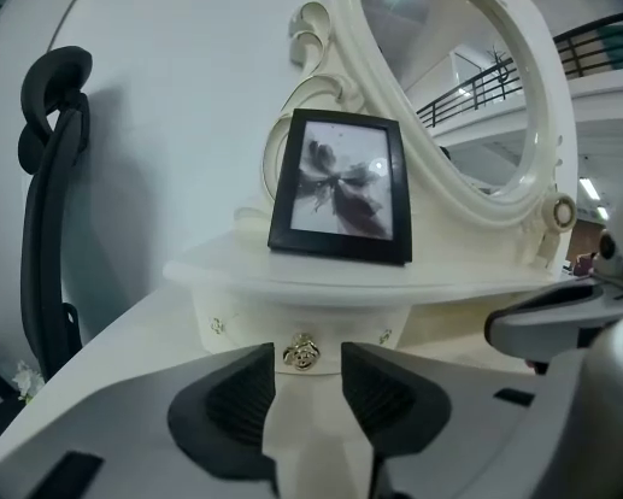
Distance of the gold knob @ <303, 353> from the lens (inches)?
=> The camera is 4.8 inches from the gold knob @ <303, 353>.
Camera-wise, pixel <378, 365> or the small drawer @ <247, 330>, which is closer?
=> Pixel <378, 365> is the nearer one.
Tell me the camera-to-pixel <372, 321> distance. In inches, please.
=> That's 5.1 inches.
